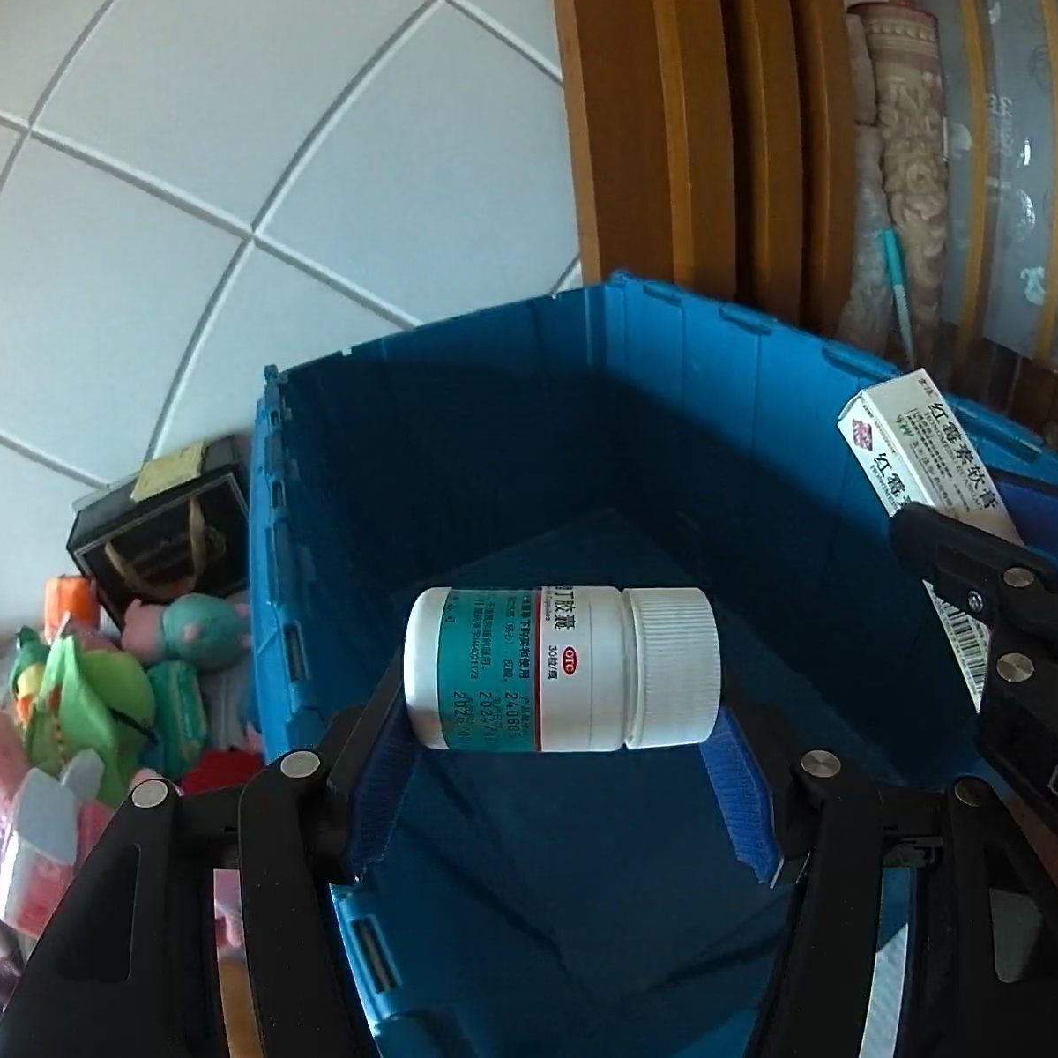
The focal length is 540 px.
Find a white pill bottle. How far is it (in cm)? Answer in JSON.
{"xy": [506, 669], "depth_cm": 9.0}
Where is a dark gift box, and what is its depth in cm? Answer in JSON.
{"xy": [177, 542], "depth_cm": 56.8}
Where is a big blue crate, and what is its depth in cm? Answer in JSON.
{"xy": [628, 431], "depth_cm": 64.2}
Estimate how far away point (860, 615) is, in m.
0.391
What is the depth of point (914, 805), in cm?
6.3
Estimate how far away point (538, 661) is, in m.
0.090
